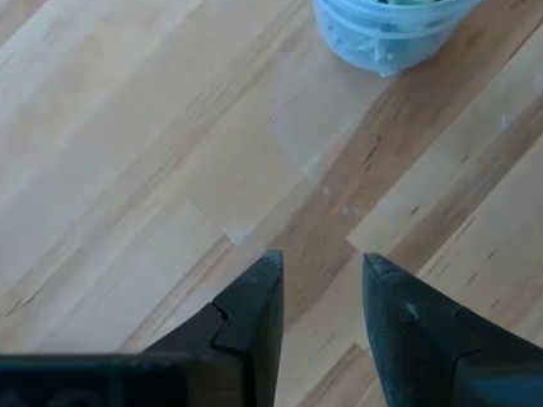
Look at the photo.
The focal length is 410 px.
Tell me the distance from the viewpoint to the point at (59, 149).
0.277 m
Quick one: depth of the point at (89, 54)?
0.285 m
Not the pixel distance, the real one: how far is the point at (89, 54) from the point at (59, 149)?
0.069 m
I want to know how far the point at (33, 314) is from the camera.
0.262 m
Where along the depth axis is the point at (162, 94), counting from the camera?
0.274 m
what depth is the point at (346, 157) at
0.251 m
